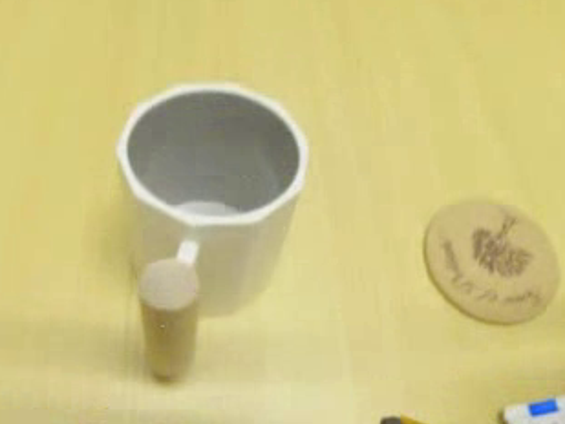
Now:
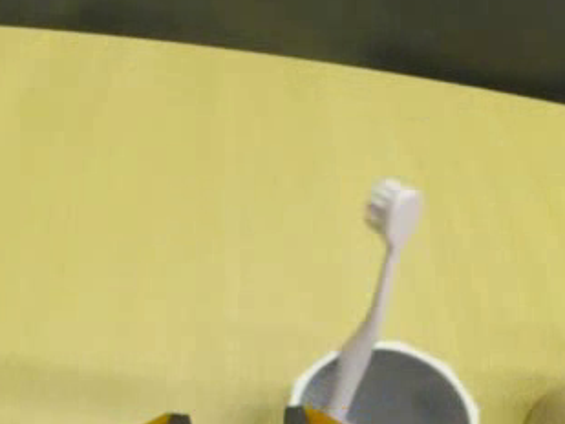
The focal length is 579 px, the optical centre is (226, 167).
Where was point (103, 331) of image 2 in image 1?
[31, 141]
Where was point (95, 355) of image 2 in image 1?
[23, 159]
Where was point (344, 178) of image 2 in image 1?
[256, 21]
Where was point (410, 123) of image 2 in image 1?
out of view
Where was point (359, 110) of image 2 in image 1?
out of view
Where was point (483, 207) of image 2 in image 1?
[392, 45]
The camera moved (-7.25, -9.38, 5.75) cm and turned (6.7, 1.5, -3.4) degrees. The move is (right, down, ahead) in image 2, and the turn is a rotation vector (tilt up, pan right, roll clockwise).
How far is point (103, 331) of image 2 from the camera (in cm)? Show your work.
In image 1: (31, 141)
Lens distortion: too large to triangulate
Depth by eye ≈ 32.5 cm
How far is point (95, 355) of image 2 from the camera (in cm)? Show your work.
In image 1: (23, 159)
Lens distortion: too large to triangulate
Depth by eye ≈ 31.3 cm
